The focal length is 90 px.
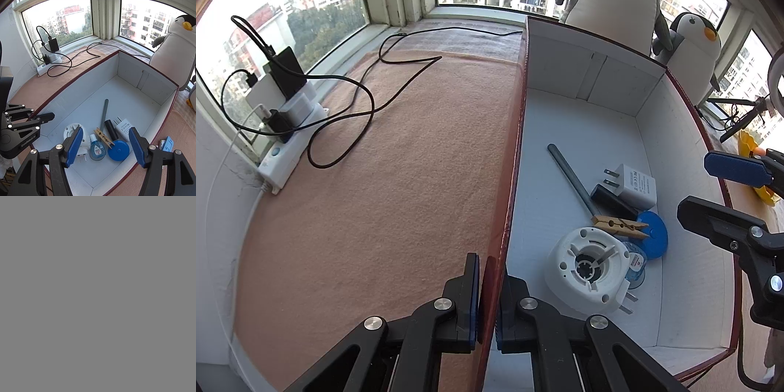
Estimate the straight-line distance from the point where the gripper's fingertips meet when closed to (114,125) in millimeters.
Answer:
106

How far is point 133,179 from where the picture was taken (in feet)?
0.48

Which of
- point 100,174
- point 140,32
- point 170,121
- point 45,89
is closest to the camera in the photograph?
point 100,174

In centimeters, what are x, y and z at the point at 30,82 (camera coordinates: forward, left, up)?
(34.5, 31.2, 7.7)

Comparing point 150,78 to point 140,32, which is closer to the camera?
point 150,78

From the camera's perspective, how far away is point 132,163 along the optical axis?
10.7 centimetres

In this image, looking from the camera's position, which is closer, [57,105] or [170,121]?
[57,105]

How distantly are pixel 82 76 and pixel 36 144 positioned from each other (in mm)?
174

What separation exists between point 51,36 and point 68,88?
1.266 ft

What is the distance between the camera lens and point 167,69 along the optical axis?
23.7cm

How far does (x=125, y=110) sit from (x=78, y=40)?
0.48 metres

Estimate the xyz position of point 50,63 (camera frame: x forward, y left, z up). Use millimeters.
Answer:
(356, 214, 154)

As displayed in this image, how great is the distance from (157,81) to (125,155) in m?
0.20

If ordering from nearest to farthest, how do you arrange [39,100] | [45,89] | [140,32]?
[39,100] < [45,89] < [140,32]

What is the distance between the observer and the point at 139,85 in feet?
0.87

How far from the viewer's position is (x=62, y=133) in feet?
0.73

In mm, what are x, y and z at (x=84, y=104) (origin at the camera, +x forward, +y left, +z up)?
(264, 40, -18)

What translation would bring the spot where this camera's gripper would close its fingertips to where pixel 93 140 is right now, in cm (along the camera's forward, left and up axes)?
(6.5, 2.3, -4.8)

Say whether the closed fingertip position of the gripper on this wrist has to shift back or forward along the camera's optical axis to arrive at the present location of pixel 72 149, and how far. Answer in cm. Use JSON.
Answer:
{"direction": "back", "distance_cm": 5.1}

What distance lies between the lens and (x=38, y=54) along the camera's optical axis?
1.098 ft

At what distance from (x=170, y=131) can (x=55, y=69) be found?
490 millimetres

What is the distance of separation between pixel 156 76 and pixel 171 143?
0.19 meters

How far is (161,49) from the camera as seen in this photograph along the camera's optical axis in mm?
233

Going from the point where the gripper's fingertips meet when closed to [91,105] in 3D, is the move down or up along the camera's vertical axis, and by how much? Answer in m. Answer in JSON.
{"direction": "up", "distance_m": 0.024}

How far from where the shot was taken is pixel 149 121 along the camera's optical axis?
0.22 m

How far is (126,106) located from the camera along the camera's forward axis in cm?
25.1

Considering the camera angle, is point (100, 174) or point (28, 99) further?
point (28, 99)
